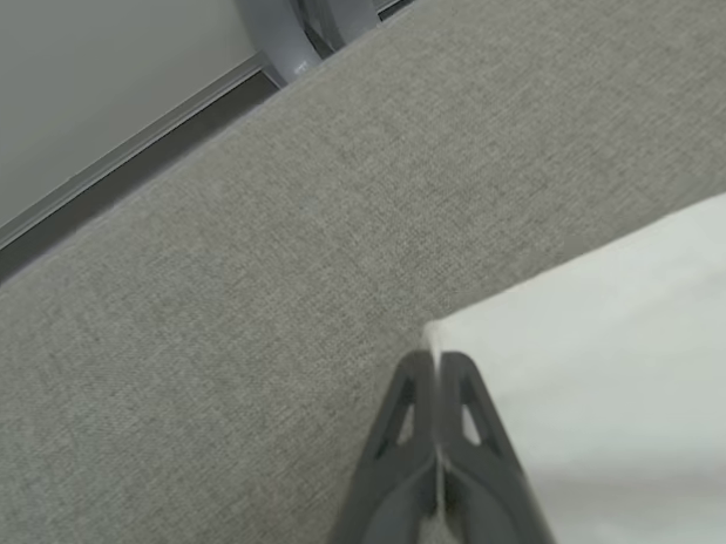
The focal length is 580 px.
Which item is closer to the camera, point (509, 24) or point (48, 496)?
point (48, 496)

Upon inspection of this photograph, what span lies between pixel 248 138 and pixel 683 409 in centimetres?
14.2

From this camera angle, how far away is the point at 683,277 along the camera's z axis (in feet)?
0.458

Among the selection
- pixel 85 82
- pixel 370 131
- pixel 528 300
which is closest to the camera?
pixel 528 300

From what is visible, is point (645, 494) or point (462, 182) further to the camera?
point (462, 182)

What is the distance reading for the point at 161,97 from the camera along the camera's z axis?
50.2cm

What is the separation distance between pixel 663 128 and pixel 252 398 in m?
0.136

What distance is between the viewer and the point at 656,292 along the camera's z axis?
139mm

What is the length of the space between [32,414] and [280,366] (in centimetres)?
6.5

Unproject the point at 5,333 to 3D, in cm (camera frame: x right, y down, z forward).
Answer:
(-9.6, 1.7, 16.7)

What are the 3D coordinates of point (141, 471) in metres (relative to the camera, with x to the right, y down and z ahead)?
(-0.053, 0.048, 0.142)

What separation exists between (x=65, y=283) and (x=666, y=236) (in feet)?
0.542

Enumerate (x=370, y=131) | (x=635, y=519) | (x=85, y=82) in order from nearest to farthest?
(x=635, y=519) < (x=370, y=131) < (x=85, y=82)

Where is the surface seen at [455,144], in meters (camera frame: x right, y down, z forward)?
(0.027, -0.036, 0.166)

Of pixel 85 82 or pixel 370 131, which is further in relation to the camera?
pixel 85 82

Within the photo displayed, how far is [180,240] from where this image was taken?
6.67 inches

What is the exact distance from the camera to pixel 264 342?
5.91 inches

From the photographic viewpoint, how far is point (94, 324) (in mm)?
163

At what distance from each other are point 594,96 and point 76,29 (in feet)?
1.268

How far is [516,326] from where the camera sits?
14.0 cm

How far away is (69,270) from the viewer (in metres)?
0.173

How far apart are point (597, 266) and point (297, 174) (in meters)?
0.087

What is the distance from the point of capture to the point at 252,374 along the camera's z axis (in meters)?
0.147
